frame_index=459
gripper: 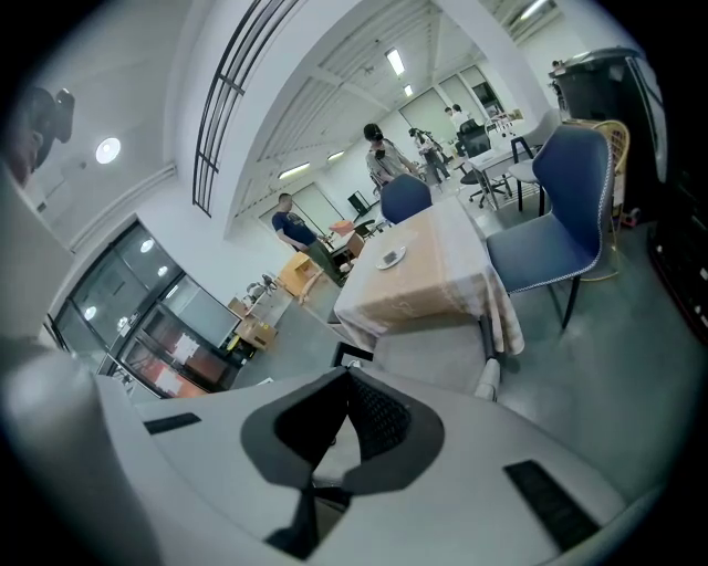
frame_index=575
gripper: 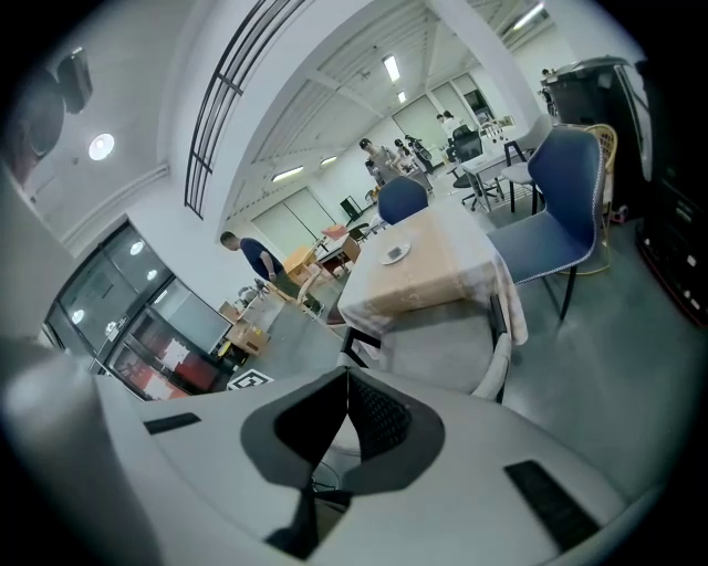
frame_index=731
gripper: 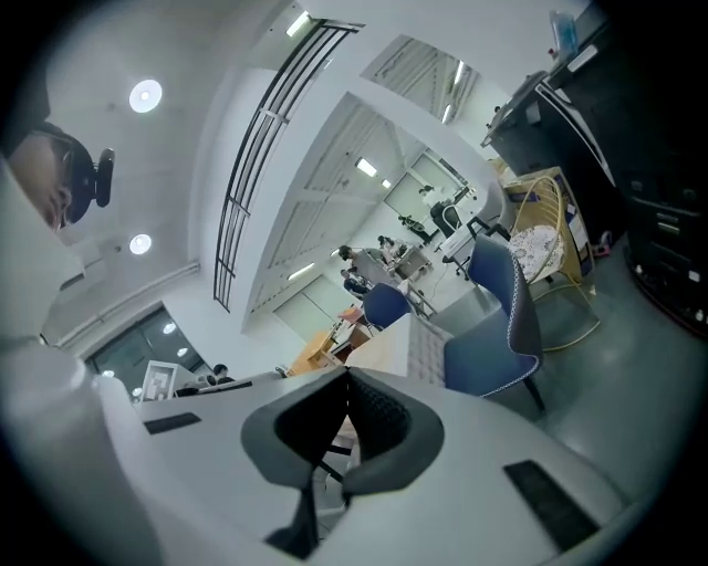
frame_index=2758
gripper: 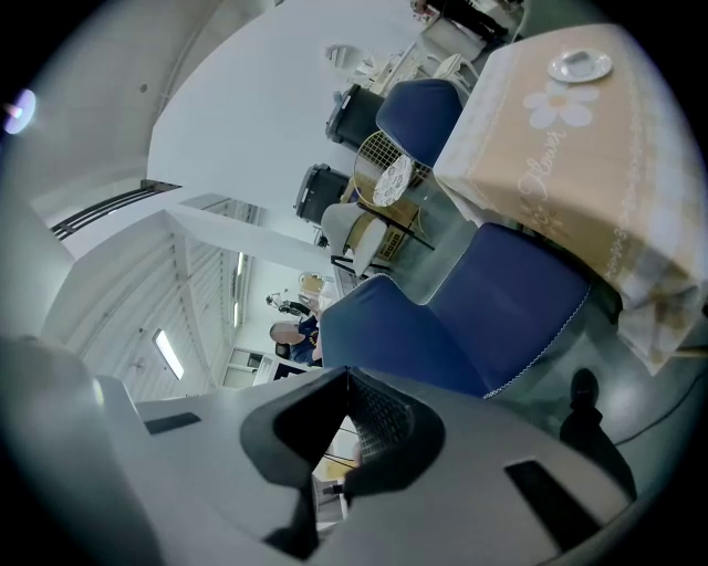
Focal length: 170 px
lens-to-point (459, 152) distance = 1.0 feet.
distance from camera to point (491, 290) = 1.3 feet.
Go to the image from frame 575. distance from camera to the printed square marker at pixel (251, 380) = 0.9 feet.
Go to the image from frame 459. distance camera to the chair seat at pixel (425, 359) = 1.7 feet.
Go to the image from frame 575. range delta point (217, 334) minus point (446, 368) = 8.7 feet.
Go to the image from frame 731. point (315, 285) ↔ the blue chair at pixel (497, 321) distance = 20.8 feet.
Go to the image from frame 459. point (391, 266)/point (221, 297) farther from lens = Point (221, 297).
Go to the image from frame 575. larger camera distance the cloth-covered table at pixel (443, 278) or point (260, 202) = Point (260, 202).
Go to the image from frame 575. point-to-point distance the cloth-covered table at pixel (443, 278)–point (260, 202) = 18.1 feet.
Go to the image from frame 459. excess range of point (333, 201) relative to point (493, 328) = 17.0 feet.
